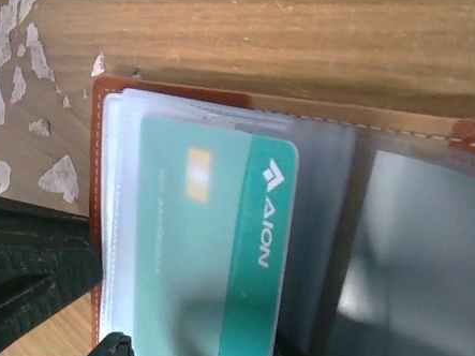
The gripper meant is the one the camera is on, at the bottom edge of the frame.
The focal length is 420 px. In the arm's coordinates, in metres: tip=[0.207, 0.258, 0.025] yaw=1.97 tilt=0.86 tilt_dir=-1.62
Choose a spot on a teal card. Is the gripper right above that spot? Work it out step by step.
Teal card: pixel (217, 187)
Going straight down, the gripper lands at: (195, 355)
Offset right in the picture ≈ 0.008 m
Offset up in the picture ≈ 0.039 m
Picture right, in the arm's axes = (cos(yaw), sin(yaw)) = (cos(1.97), sin(1.97)) = (-0.389, 0.921)
Picture up, in the arm's axes = (-sin(yaw), cos(yaw)) = (-0.921, -0.389)
Move = offset right × picture right + offset up × picture up = 0.008 × (-0.389, 0.921) + 0.039 × (-0.921, -0.389) = (-0.039, -0.008) m
Target = tip + move = (0.207, 0.258) + (-0.039, -0.008) = (0.168, 0.250) m
Length of the move = √((-0.039)² + (-0.008)²) = 0.040 m
Lined up (within 0.02 m)? 0.040 ≥ 0.02, so no
